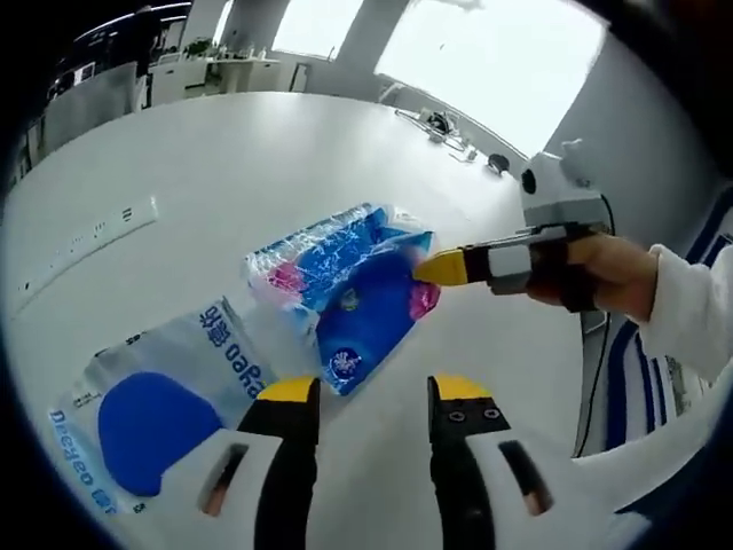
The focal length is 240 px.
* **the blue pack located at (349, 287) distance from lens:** 17 cm
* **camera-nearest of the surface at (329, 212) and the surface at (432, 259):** the surface at (432, 259)
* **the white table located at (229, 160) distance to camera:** 28 cm
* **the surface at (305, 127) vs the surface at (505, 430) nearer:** the surface at (505, 430)
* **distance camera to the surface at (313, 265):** 16 cm
